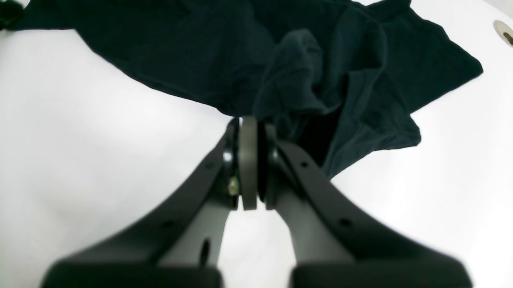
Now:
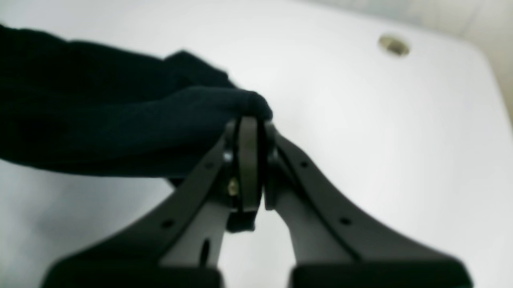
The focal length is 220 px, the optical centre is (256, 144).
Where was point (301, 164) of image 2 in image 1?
on the gripper
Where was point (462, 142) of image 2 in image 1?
out of view
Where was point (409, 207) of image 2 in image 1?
out of view
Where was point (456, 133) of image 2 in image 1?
out of view
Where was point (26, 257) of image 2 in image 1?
[127, 216]
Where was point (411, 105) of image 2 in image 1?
out of view
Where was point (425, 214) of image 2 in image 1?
out of view
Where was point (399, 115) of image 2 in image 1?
out of view
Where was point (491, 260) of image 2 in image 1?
out of view
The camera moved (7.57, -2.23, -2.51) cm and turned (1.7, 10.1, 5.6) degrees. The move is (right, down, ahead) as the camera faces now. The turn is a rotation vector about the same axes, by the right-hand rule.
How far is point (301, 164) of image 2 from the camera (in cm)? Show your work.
In image 1: it moves with the camera, so can't triangulate
Depth by eye ≈ 8.4 cm
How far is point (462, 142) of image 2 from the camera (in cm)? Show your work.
In image 1: out of view, so can't triangulate
Depth by eye ≈ 34.4 cm
